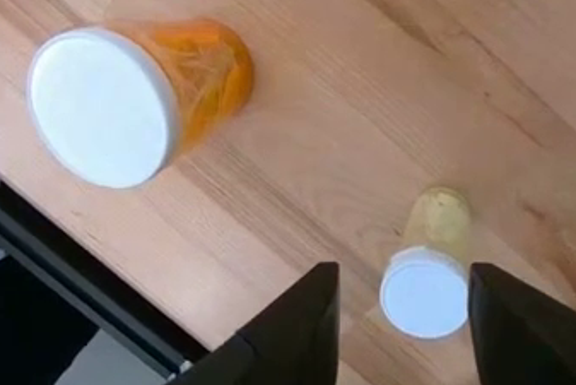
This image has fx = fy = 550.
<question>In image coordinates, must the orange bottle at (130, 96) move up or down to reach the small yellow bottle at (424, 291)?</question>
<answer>down</answer>
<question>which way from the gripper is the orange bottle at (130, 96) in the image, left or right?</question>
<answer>left</answer>
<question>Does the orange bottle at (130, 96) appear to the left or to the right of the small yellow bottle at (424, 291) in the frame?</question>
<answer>left</answer>
